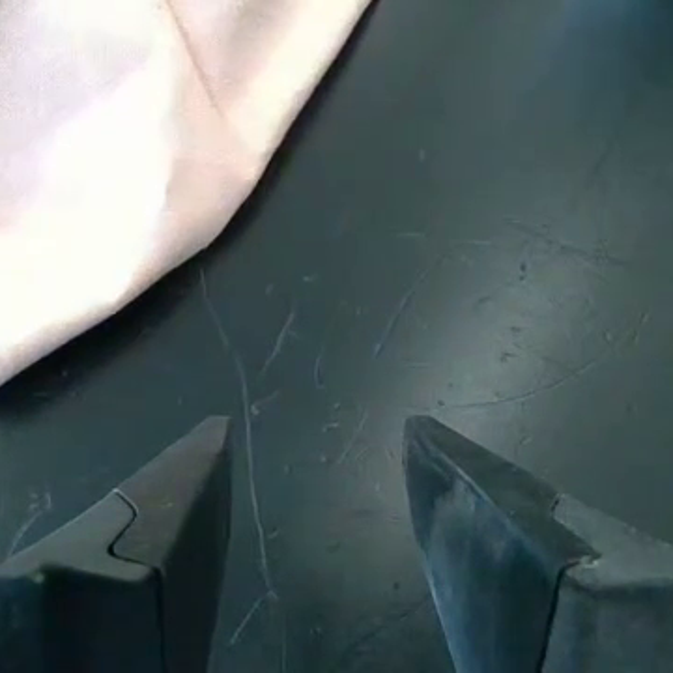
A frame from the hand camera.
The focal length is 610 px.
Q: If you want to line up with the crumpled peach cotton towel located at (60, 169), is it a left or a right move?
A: left
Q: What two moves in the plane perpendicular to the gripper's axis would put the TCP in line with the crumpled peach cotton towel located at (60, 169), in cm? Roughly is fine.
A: left 8 / up 4
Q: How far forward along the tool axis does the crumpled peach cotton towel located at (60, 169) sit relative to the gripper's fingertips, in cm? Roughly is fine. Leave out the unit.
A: 11
